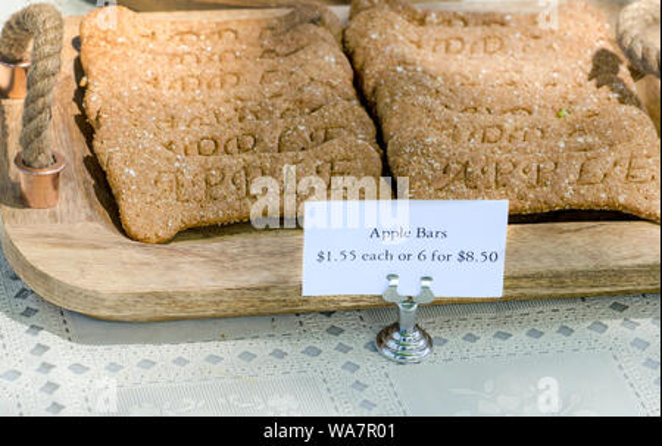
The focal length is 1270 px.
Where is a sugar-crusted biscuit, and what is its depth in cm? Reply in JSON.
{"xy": [216, 112], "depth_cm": 63.4}
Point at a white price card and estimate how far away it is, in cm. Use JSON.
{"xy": [405, 246], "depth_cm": 52.8}
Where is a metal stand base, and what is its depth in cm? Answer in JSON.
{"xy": [406, 326], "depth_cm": 56.2}
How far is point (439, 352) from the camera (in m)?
0.56
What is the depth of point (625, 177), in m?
0.61
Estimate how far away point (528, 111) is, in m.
0.65
